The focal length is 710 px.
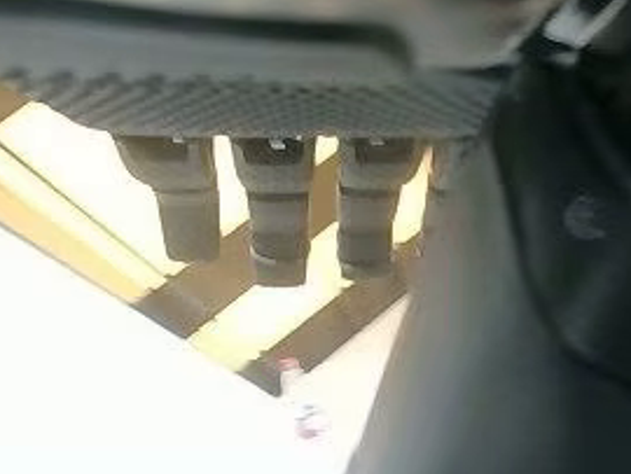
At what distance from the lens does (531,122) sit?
0.054 m

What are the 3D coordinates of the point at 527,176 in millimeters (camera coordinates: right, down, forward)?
(16, -4, 53)

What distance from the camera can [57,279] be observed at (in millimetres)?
677

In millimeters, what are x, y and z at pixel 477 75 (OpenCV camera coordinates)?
(14, -14, 63)

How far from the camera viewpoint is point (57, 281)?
2.203ft

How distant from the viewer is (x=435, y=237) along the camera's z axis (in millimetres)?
64

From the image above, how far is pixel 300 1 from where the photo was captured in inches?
2.26

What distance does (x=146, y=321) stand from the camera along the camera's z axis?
833 mm

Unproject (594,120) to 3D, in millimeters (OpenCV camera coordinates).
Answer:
(20, -8, 52)

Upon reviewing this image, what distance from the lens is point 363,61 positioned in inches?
2.49

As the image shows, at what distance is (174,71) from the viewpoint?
6.7 centimetres

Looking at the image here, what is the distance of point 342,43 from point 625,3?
2.2 centimetres

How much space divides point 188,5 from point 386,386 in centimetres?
3.9

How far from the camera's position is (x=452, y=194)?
2.43 inches

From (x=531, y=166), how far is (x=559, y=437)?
0.021 metres
